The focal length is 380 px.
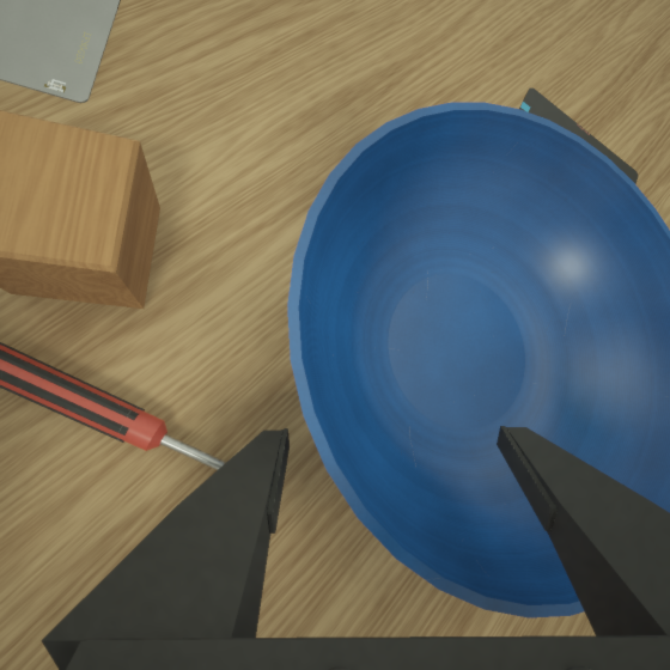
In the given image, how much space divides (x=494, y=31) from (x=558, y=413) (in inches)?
8.47

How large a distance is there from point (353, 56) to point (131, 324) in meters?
0.16

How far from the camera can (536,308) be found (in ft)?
0.58

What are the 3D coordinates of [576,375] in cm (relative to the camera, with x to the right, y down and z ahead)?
(10.9, 1.8, 16.9)

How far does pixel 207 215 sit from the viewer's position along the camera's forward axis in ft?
0.48

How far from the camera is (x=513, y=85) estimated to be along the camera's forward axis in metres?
0.21

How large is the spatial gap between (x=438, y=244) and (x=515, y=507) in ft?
0.36

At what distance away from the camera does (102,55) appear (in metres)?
0.15

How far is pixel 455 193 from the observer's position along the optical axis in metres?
0.16

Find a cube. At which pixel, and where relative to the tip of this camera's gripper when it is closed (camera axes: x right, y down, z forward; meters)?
(74, 213), offset (-0.085, -0.063, -0.020)

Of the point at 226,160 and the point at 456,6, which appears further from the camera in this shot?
the point at 456,6

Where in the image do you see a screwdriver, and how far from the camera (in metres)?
(90, 404), 0.115 metres

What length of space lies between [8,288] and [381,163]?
4.98 inches

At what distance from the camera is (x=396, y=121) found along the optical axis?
0.400 ft

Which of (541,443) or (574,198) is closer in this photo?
(541,443)

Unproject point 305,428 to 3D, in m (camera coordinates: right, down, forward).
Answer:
(-0.011, 0.036, 0.143)

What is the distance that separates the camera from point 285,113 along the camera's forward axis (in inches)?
6.55

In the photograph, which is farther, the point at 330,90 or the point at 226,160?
the point at 330,90

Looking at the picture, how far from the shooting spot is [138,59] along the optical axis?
152 mm

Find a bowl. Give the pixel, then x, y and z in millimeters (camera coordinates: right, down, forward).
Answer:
(479, 333), at (65, -1, 168)
